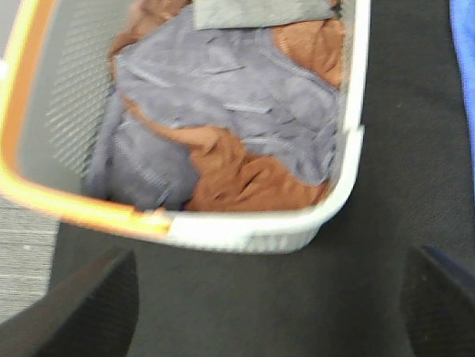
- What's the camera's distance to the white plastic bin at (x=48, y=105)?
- 38.0 cm
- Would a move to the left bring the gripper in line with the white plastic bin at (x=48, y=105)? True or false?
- true
